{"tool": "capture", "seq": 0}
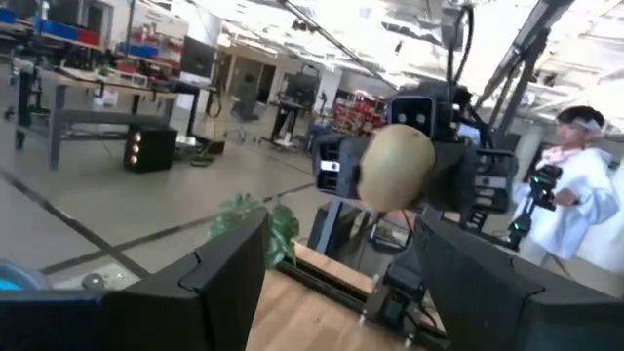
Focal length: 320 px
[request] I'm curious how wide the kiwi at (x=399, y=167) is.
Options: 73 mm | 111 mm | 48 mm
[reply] 48 mm
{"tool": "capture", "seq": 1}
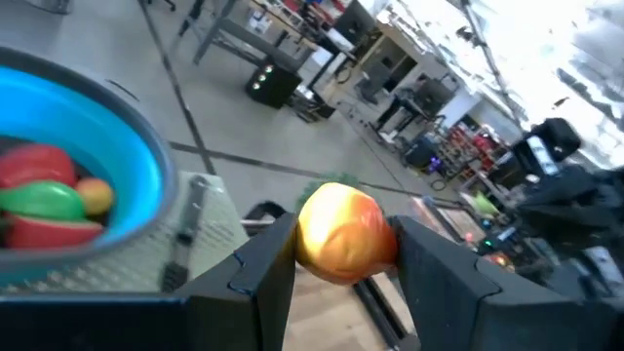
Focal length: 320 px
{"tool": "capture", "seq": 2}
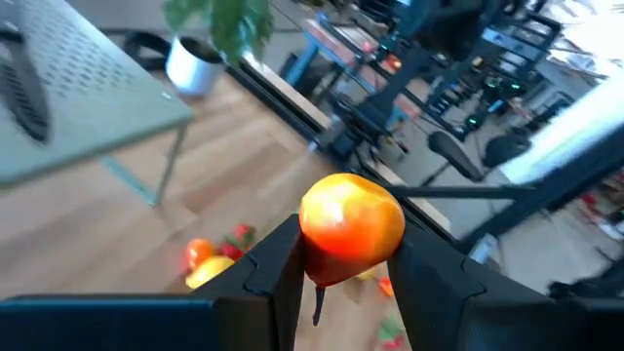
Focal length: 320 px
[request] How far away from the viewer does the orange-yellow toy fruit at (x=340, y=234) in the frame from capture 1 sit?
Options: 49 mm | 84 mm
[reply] 84 mm
